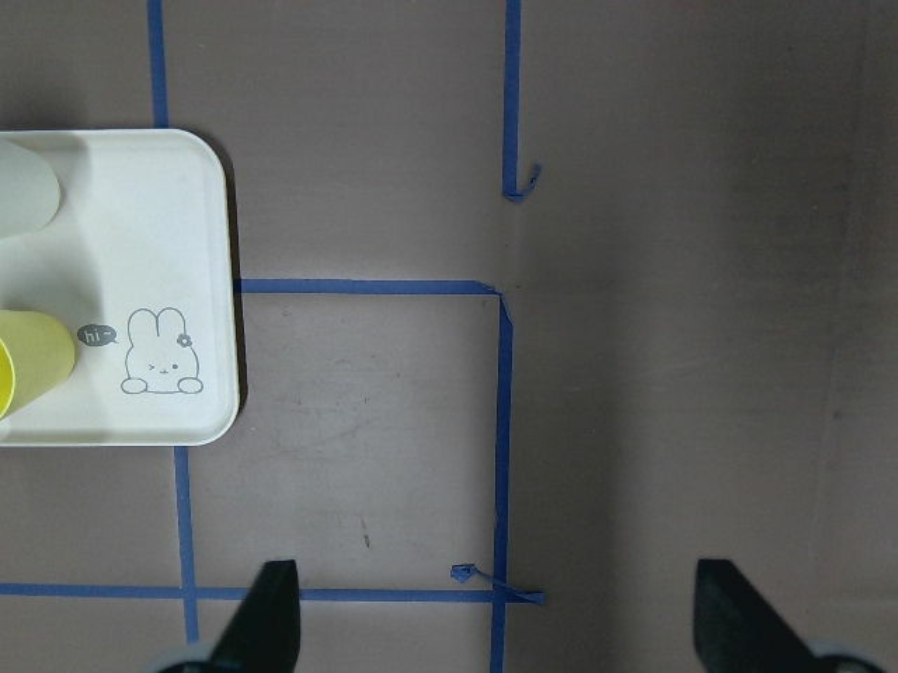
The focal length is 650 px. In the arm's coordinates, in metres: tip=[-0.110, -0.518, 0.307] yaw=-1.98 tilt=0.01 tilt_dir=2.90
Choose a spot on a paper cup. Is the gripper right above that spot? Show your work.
Paper cup: at (35, 342)
Spot straight below the gripper: (472, 367)
Offset right in the picture: about -0.283 m
Offset up in the picture: about 0.032 m
Picture right, in the arm's axes = (cos(yaw), sin(yaw)) = (cos(-1.98), sin(-1.98)) = (-0.398, -0.917)
Picture up, in the arm's axes = (-sin(yaw), cos(yaw)) = (0.917, -0.398)
Move = offset right * picture right + offset up * picture up = -0.283 * (-0.398, -0.917) + 0.032 * (0.917, -0.398) = (0.142, 0.247) m
New position = tip + move = (-0.110, -0.518) + (0.142, 0.247) = (0.032, -0.271) m
Length of the move = sqrt(0.142^2 + 0.247^2) = 0.285 m
Lined up (within 0.02 m)? 0.285 >= 0.02, so no
